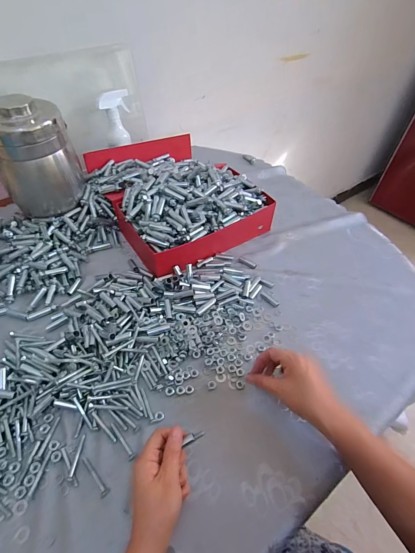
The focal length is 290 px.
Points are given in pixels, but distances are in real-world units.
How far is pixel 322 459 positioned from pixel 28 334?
49.4 centimetres

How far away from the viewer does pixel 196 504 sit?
34.8 cm

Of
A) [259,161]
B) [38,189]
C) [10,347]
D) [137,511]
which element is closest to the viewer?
[137,511]

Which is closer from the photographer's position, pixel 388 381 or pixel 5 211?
pixel 388 381

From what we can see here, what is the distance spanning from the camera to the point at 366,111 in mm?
1759

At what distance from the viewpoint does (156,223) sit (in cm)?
55.4

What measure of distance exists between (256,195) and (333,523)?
3.597ft

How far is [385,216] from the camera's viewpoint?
6.885 ft

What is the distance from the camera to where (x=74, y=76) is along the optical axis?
788 millimetres

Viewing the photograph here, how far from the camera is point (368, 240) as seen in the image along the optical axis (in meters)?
0.699

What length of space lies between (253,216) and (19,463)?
59.0 cm

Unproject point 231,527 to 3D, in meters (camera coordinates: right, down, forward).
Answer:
(0.029, 0.302, 0.338)

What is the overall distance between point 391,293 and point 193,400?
427 mm

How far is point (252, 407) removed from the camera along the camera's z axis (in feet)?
1.398

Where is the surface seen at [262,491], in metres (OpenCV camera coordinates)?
(0.070, 0.274, 0.362)

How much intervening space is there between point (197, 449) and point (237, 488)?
0.221 ft

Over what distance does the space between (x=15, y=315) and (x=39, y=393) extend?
0.572 ft

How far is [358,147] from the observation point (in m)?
1.936

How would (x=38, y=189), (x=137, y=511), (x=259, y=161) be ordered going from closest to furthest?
(x=137, y=511) < (x=38, y=189) < (x=259, y=161)

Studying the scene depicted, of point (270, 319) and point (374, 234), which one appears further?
point (374, 234)

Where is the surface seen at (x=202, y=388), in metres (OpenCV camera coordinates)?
(-0.008, 0.174, 0.446)

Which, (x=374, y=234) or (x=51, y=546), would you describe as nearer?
(x=51, y=546)

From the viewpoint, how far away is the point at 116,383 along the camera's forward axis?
43.4cm
